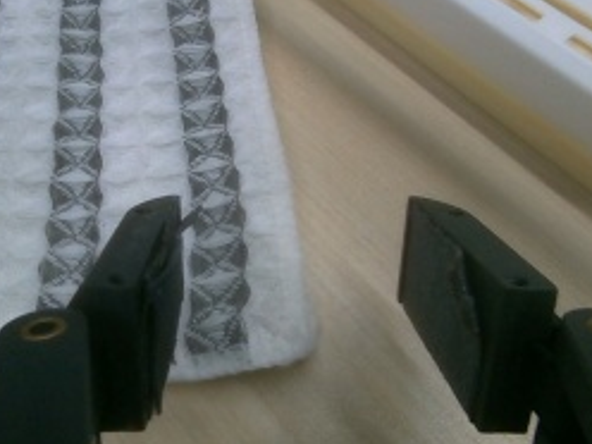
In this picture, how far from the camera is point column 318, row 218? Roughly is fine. 5 in
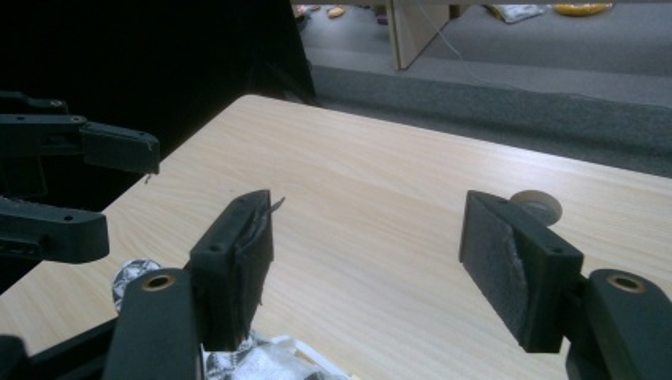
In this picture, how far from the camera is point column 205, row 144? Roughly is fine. 23 in
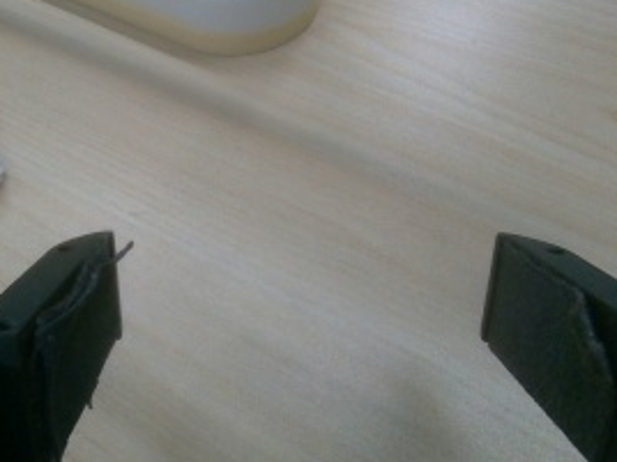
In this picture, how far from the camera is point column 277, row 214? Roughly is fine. 6 in
